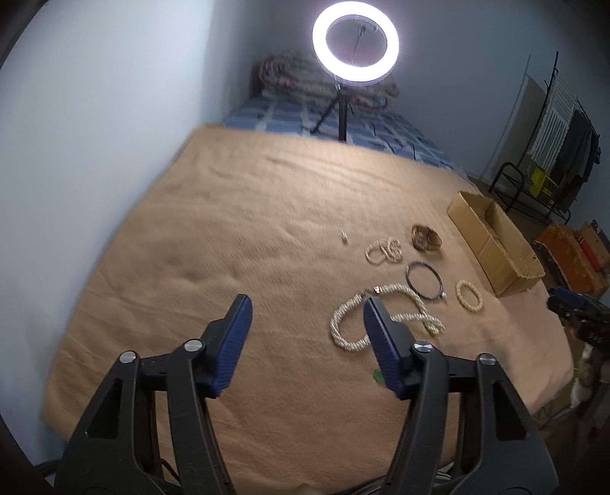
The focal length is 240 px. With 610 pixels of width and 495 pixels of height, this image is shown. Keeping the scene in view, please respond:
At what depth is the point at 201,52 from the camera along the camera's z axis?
0.413 meters

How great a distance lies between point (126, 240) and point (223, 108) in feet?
2.191

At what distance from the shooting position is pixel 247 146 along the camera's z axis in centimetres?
53.8

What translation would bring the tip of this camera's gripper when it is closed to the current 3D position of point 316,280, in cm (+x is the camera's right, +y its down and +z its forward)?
(1.4, 1.6, 16.7)

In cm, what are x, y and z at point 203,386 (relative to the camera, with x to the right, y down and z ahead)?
(-3.3, 4.7, 6.0)

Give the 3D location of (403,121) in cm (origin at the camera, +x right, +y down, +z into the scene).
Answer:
(66.2, -81.2, 135.2)

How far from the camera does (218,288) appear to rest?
264 mm

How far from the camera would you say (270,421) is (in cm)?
17.1

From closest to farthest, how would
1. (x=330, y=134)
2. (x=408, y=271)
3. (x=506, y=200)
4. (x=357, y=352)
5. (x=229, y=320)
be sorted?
(x=229, y=320) → (x=357, y=352) → (x=408, y=271) → (x=330, y=134) → (x=506, y=200)

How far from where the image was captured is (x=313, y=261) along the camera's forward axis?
0.320 m

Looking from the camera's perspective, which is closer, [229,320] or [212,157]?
[229,320]

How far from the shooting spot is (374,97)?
42.21 inches

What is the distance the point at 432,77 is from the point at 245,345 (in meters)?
2.022

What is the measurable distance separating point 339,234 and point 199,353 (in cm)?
31.6

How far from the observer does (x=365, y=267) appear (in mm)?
328

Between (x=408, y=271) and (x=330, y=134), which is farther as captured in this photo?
(x=330, y=134)

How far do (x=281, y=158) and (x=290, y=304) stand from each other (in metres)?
0.366

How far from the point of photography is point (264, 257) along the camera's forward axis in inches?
12.15

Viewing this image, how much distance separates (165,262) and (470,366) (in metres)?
0.322

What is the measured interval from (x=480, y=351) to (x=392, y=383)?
30.7cm

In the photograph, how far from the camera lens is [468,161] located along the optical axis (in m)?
1.782

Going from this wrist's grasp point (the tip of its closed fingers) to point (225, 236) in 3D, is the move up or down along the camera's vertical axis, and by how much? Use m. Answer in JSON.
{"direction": "up", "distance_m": 0.041}

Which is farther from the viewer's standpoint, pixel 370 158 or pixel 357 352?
pixel 370 158

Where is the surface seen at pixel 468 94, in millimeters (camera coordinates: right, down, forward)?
(1366, -1224, 1322)

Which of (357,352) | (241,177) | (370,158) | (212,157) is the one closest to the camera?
(357,352)

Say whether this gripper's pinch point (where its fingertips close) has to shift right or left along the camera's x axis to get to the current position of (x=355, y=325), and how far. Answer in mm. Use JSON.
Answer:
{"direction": "right", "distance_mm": 59}

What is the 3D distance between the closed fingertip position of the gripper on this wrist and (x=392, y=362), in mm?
67
